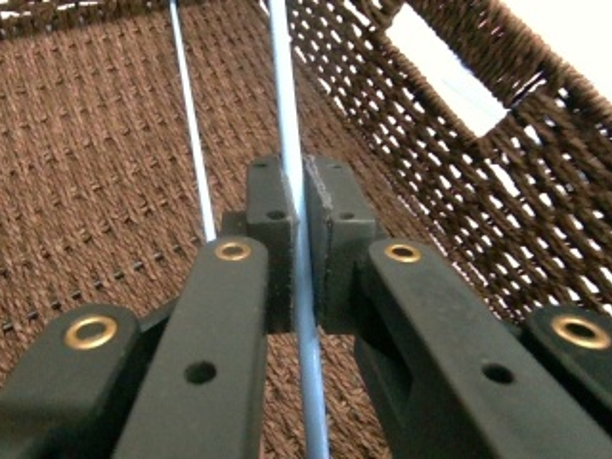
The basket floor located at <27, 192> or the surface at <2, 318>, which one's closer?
surface at <2, 318>
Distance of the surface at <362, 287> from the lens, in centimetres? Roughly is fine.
9
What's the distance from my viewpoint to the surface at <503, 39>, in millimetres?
186
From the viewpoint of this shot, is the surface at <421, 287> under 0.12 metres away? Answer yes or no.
Yes.
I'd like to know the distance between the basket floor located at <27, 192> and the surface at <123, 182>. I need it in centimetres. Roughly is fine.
5
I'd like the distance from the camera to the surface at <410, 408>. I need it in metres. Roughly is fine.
0.07
